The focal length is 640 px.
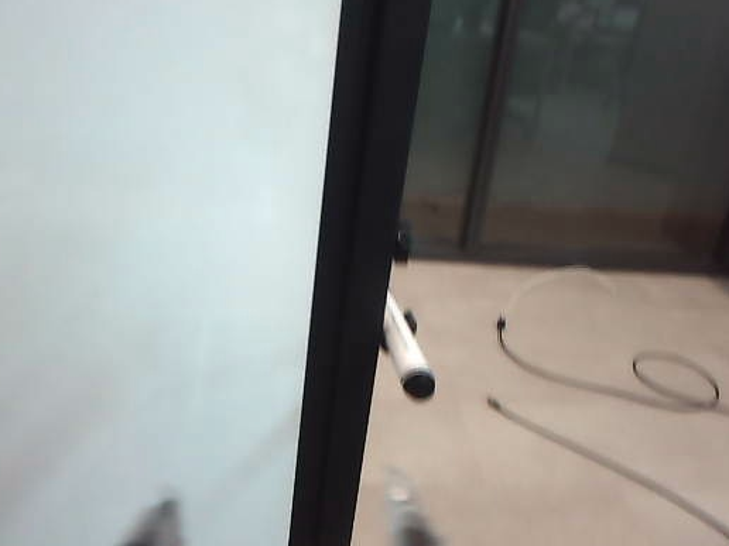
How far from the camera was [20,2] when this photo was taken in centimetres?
25.2

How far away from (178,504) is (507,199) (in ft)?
7.231

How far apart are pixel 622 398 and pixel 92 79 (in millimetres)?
1788

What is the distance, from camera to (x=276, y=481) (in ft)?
1.239

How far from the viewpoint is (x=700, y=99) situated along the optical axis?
7.710ft

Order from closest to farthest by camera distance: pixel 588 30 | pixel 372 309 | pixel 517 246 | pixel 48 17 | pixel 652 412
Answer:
pixel 48 17, pixel 372 309, pixel 652 412, pixel 588 30, pixel 517 246

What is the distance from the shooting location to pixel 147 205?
0.968 ft

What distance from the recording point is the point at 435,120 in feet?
7.462

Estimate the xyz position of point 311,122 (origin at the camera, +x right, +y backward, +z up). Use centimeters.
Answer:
(-2.4, -29.1, 6.9)

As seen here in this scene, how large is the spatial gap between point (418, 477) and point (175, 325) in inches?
47.16

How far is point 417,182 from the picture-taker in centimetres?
237.1

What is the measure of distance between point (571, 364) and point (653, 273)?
37.07 inches

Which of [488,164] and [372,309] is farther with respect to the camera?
[488,164]

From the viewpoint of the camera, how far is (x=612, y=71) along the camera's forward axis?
89.18 inches

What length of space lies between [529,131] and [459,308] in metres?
0.696

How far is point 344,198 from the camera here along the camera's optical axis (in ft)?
0.990

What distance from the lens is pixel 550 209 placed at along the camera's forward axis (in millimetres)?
2480

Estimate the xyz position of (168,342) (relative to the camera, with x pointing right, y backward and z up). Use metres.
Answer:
(-0.100, -0.327, -0.035)

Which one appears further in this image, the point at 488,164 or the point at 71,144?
the point at 488,164

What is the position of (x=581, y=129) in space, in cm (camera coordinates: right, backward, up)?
(78.5, -234.9, 52.3)

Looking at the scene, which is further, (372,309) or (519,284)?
(519,284)

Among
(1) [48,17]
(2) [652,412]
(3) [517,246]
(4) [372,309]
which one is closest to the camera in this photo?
(1) [48,17]

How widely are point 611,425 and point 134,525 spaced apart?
153.1 centimetres
